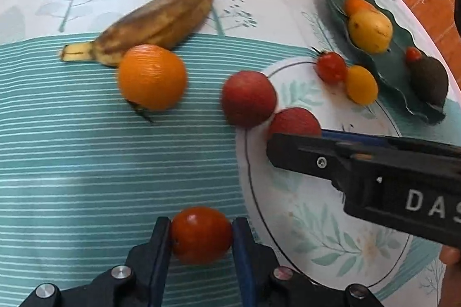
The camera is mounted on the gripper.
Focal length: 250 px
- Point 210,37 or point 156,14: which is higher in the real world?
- Point 156,14 is higher.
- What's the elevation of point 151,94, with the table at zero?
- Its height is 2.6 centimeters.
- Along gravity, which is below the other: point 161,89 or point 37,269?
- It's point 37,269.
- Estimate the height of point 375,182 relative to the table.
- It's 8.8 centimeters up.
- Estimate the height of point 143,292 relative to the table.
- Its height is 5.0 centimeters.
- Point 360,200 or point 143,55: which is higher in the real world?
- It's point 360,200.
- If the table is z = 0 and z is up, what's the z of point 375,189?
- Its height is 8.8 centimeters.
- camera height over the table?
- It's 13.4 centimeters up.
